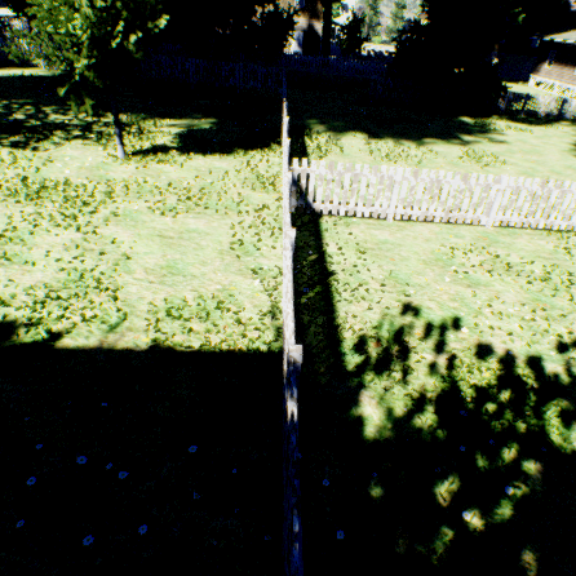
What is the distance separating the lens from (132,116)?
17063mm

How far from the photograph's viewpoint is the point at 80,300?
21.2 ft

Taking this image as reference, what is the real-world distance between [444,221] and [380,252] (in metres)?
2.45

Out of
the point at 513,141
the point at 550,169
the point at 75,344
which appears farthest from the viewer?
the point at 513,141

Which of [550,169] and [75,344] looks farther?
[550,169]

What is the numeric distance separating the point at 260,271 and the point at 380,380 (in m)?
3.08

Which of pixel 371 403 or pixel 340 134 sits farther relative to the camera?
pixel 340 134

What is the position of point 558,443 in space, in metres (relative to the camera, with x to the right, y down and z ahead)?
(3.20, 1.84, 4.66)

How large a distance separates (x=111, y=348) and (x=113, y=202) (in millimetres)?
4812

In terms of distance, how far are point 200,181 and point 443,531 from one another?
946cm

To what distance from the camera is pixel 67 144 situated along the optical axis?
1311 centimetres

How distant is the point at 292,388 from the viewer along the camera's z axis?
354 cm

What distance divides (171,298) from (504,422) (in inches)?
197

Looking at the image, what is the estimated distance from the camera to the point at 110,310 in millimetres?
6299

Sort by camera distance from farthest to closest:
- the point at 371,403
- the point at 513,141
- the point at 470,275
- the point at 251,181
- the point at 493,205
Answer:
the point at 513,141, the point at 251,181, the point at 493,205, the point at 470,275, the point at 371,403

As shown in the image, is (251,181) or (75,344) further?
(251,181)

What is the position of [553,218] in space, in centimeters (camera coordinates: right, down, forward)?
(654, -171, 959)

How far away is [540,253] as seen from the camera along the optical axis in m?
8.76

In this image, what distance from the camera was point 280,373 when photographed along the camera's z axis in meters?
5.40

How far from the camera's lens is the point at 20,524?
3.74 meters

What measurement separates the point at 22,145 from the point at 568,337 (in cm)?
1501

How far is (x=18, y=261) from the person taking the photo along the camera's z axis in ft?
23.8

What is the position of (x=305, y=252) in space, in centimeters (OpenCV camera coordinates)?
(37, -71, 812)
